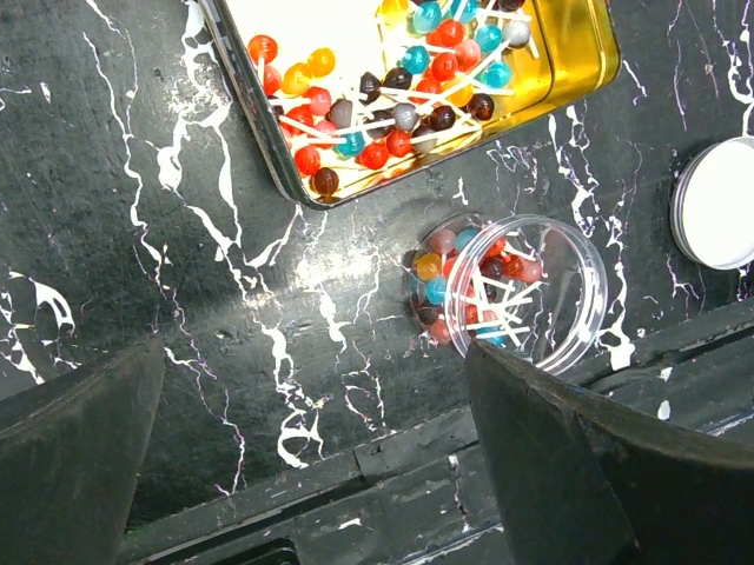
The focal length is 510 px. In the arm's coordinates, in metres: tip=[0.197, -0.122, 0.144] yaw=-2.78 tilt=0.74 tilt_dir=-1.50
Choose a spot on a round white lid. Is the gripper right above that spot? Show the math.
Round white lid: pixel (734, 199)
Where the gripper would land: (255, 278)
Offset right in the picture ≈ 0.317 m
Offset up in the picture ≈ 0.041 m
Picture right, in the arm's axes = (cos(yaw), sin(yaw)) = (cos(-2.78), sin(-2.78)) = (-0.935, -0.354)
Picture up, in the arm's axes = (-sin(yaw), cos(yaw)) = (0.354, -0.935)
Move = offset right × picture right + offset up × picture up = 0.317 × (-0.935, -0.354) + 0.041 × (0.354, -0.935) = (-0.282, -0.151) m
New position = tip + move = (0.197, -0.122) + (-0.282, -0.151) = (-0.085, -0.273) m
Distance to move = √((-0.282)² + (-0.151)²) = 0.320 m
Lined up (within 0.02 m)? 0.320 ≥ 0.02, so no
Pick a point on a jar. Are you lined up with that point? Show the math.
Jar: pixel (508, 277)
Where the gripper would land: (255, 278)
Offset right in the picture ≈ 0.145 m
Offset up in the picture ≈ -0.003 m
Picture right, in the arm's axes = (cos(yaw), sin(yaw)) = (cos(-2.78), sin(-2.78)) = (-0.935, -0.354)
Picture up, in the arm's axes = (-sin(yaw), cos(yaw)) = (0.354, -0.935)
Move = offset right × picture right + offset up × picture up = 0.145 × (-0.935, -0.354) + (-0.003) × (0.354, -0.935) = (-0.137, -0.049) m
New position = tip + move = (0.197, -0.122) + (-0.137, -0.049) = (0.060, -0.171) m
Distance to move = √((-0.137)² + (-0.049)²) = 0.145 m
Lined up (within 0.02 m)? 0.145 ≥ 0.02, so no
